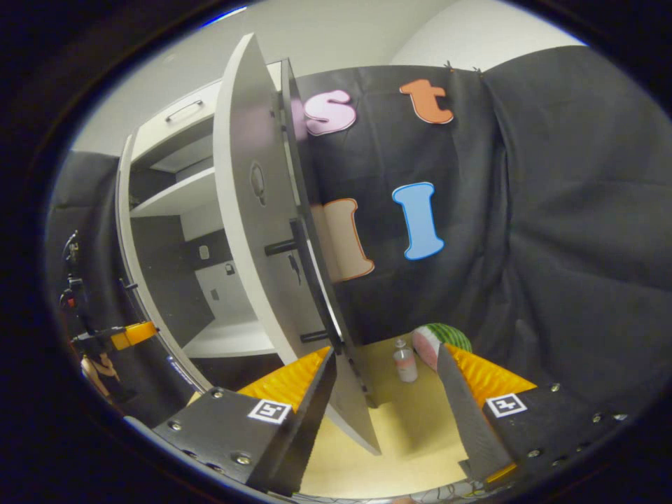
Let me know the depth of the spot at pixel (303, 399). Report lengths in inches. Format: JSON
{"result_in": 3.2}
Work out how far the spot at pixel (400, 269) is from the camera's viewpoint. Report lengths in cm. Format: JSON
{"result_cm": 79.0}
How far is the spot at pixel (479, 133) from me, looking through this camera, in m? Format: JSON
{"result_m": 0.606}
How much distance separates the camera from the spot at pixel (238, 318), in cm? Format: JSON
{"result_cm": 71.6}
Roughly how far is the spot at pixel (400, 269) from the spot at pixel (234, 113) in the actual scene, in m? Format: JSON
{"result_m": 0.750}
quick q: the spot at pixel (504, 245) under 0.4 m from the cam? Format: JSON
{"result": false}
